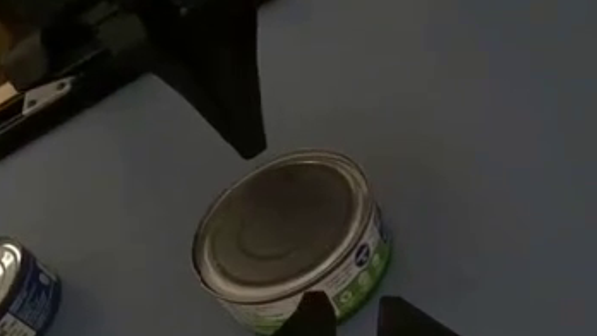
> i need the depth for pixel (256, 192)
roughly 0.249 m
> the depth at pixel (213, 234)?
roughly 0.244 m
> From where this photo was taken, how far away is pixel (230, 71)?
roughly 0.259 m
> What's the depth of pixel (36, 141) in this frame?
roughly 0.495 m
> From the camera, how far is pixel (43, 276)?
roughly 0.317 m
